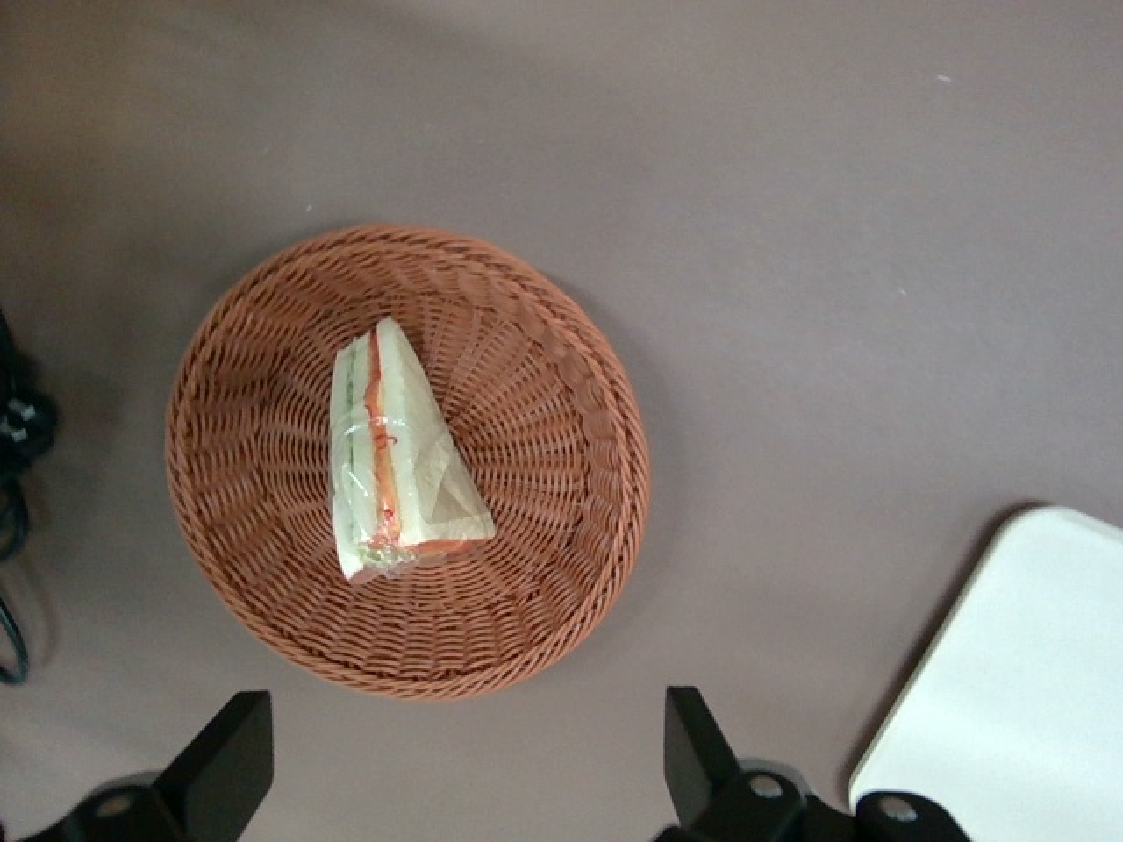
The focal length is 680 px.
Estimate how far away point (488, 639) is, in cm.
44.1
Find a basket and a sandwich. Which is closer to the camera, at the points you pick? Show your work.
Basket: pixel (546, 546), depth ≈ 45.0 cm
Sandwich: pixel (395, 463), depth ≈ 35.0 cm
Depths: 35.0 < 45.0
Closer to the camera: sandwich
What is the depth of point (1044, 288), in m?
0.406
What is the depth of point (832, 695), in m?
0.473
